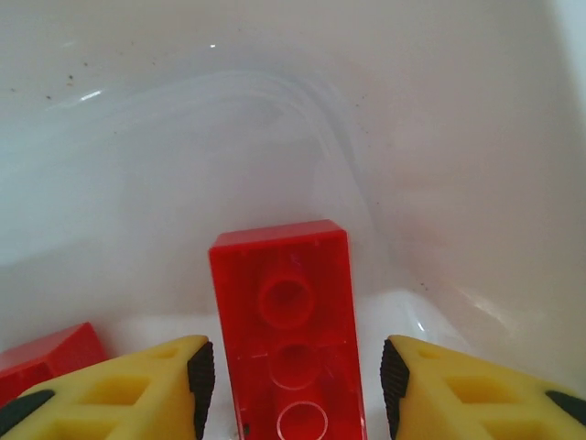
Centering the tool tip on the red lego @ column 281, row 277 calls for a sideways translation of 0.4 centimeters left.
The camera is separated from the red lego @ column 281, row 277 by 8.3 centimeters.
In my own camera frame, to point at the red lego @ column 281, row 277 I have to go up.
